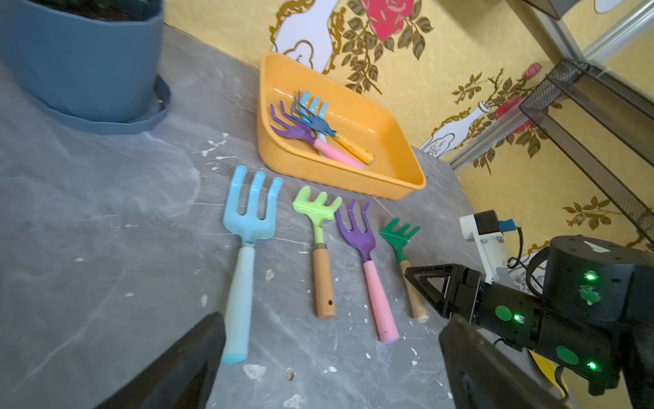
What's the planar correction from the current tool axis to the pink handle at pixel <389, 335> in mm? Use a full sentence.
The in-plane displacement between the gripper axis and the pink handle at pixel <389, 335> amounts to 78 millimeters right and 192 millimeters down.
is the pale handle at pixel <239, 300> on the gripper's right side
Answer yes or no.
no
How far ahead, along the approach direction, is the pink handle at pixel <389, 335> from the gripper fingers in mm? Use a full sentence.
Moving straight along its axis, the tool tip reaches the level of the pink handle at pixel <389, 335> after 125 millimeters.
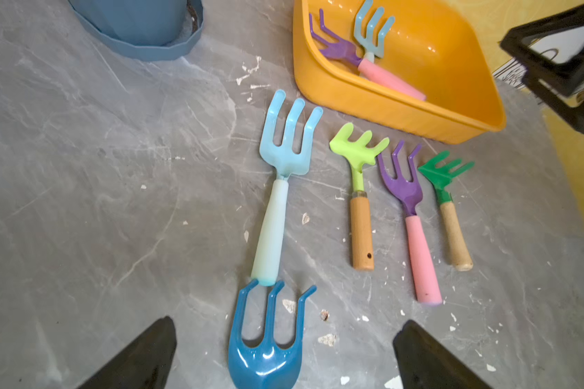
is the pink handle at pixel <428, 291> on the gripper's right side
Answer yes or no.
yes
How far ahead, along the approach direction, is the pink handle at pixel <428, 291> from the gripper fingers in mm? Use a full sentence.
Moving straight along its axis, the tool tip reaches the level of the pink handle at pixel <428, 291> after 136 millimeters.
